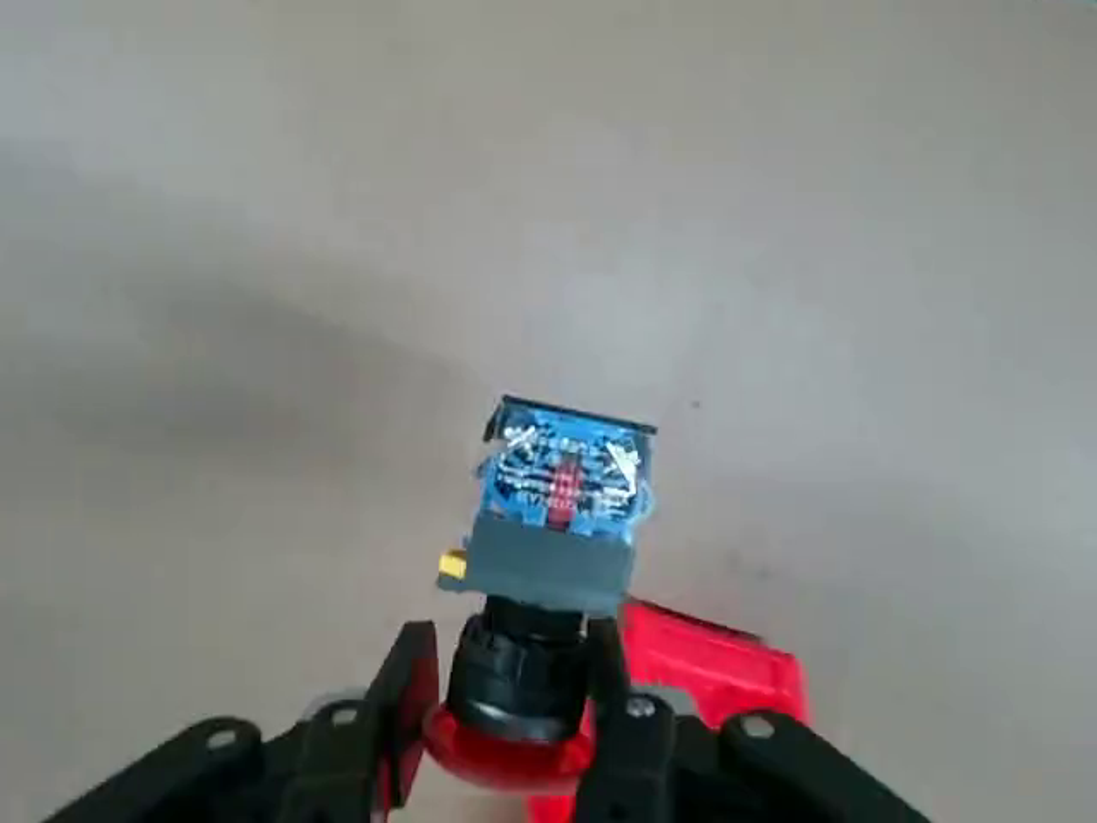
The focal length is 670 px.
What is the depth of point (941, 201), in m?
0.374
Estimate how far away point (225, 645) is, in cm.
36.0
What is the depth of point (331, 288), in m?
0.336
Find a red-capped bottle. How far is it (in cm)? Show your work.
Location: (535, 660)
Edge pixels: (498, 787), (535, 609)
Apparent size = √((535 - 498)² + (787 - 609)²) = 182 px
Actual size ≈ 3.3 cm
Distance from the camera = focal length · actual size / apparent size = 670 · 3.3 / 182 = 12.1 cm
